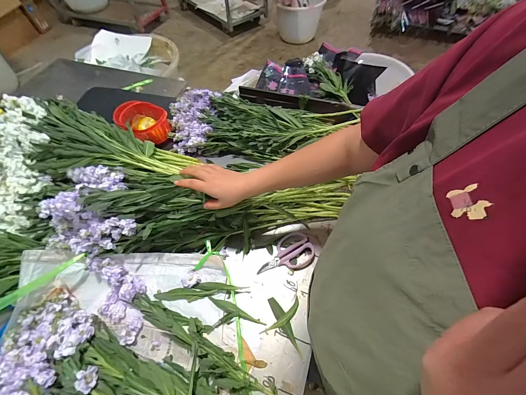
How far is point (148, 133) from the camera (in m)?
0.842
